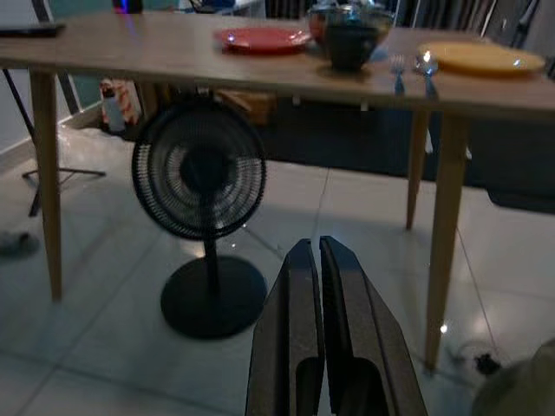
(1) what depth is point (356, 315) at
Solution: Its depth is about 7.2 cm.
(2) From this vantage point, how far off is point (57, 319)?
Solution: Looks like 100.7 cm.
(3) Report the depth value at point (364, 323).
Solution: Looks like 7.1 cm.
(4) What's the distance to point (410, 211) from the camera position?
Solution: That's 138.5 cm.
(5) Guess how far point (53, 273) is from the lens.
Solution: Point (53, 273) sits about 100.7 cm away.
(6) Give me the range from the camera to point (312, 356).
Solution: 6.4 cm from the camera.
(7) So how far away from us is point (227, 198) in this picture?
Solution: Close to 84.4 cm.
